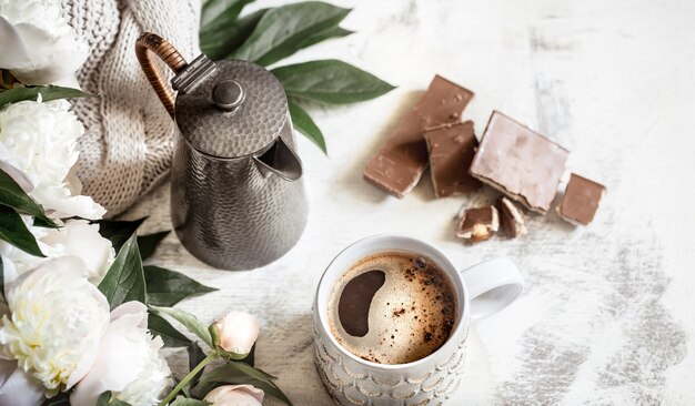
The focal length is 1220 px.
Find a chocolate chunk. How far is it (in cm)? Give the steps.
Pixel: (411, 139)
Endpoints: (380, 188), (454, 83)
Span in pixels = sqrt((454 - 380)**2 + (188 - 83)**2) = 128 px
Physical span ~ 9.1 cm
Depth = focal length * physical span / span in pixels = 1220 * 9.1 / 128 = 86.7 cm
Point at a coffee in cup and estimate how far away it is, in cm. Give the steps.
Pixel: (392, 307)
Endpoints: (328, 315), (455, 300)
Span in pixels = sqrt((455 - 328)**2 + (315 - 300)**2) = 128 px
Physical span ~ 8.0 cm
Depth = focal length * physical span / span in pixels = 1220 * 8.0 / 128 = 76.2 cm
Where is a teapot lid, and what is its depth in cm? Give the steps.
Pixel: (229, 107)
Endpoints: (174, 88), (285, 120)
Span in pixels = sqrt((285 - 174)**2 + (120 - 88)**2) = 116 px
Physical span ~ 6.9 cm
Depth = focal length * physical span / span in pixels = 1220 * 6.9 / 116 = 72.6 cm
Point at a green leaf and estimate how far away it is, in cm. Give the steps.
Pixel: (330, 82)
Endpoints: (271, 71), (393, 88)
Span in pixels = sqrt((393 - 271)**2 + (88 - 71)**2) = 123 px
Physical span ~ 9.0 cm
Depth = focal length * physical span / span in pixels = 1220 * 9.0 / 123 = 89.3 cm
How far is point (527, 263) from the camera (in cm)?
84.3
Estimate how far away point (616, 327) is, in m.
0.821
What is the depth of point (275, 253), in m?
0.837
